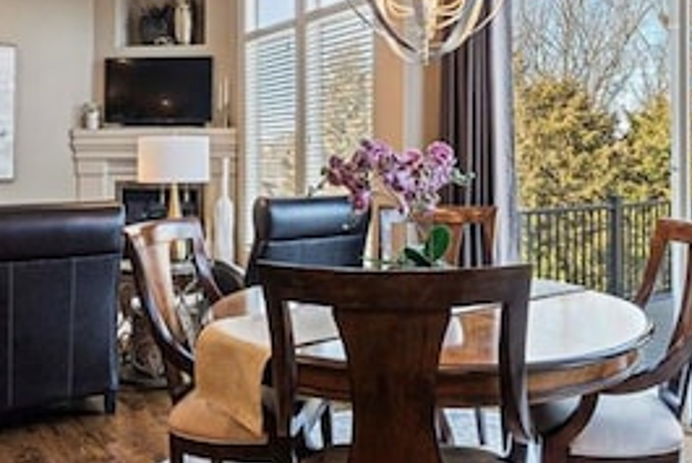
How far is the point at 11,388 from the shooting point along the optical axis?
3641 millimetres

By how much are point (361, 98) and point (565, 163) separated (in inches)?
76.3

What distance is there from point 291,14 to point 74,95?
2.33 meters

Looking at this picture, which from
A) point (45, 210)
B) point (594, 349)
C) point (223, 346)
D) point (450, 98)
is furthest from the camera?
point (450, 98)

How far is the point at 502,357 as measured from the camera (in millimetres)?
1625

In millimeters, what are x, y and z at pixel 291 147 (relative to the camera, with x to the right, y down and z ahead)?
(-452, -739, 6551)

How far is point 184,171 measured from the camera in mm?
5456

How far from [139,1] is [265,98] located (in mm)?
1924

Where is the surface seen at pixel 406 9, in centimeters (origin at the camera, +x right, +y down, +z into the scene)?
(23, -85, 285)

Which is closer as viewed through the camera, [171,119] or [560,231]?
[560,231]

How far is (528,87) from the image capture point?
416cm

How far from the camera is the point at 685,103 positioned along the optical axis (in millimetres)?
3339

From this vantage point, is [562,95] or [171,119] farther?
[171,119]

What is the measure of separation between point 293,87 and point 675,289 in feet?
12.4

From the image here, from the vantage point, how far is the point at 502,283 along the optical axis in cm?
151

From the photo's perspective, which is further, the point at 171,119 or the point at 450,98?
the point at 171,119

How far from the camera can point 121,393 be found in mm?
4286

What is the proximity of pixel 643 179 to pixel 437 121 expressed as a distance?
140 cm

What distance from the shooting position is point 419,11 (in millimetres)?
2775

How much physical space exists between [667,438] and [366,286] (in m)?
1.23

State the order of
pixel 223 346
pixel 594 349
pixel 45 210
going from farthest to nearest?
pixel 45 210
pixel 223 346
pixel 594 349

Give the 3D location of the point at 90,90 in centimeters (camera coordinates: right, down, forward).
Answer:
(-241, -137, 737)

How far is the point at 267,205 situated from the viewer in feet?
11.7
